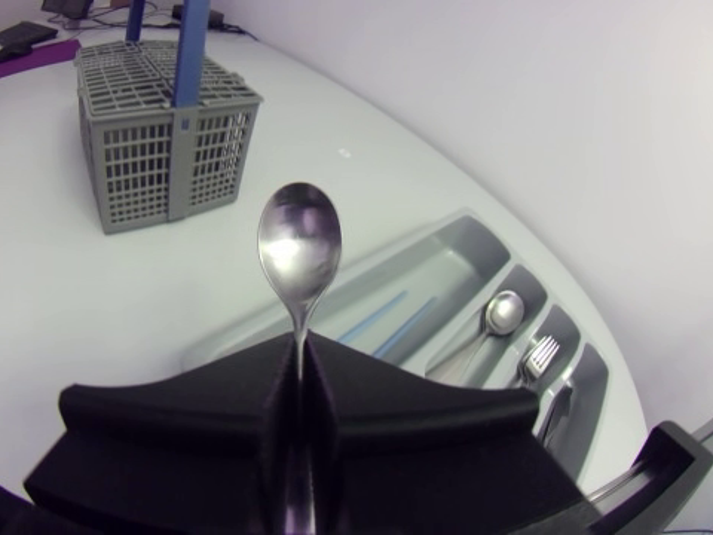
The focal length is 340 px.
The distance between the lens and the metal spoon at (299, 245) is 10.4 centimeters.
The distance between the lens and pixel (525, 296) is 36.7 centimeters.
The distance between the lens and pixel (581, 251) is 55.3 centimeters.
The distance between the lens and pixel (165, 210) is 26.5 centimeters.
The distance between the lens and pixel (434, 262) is 39.4 centimeters.
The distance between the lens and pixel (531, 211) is 60.1 centimeters.
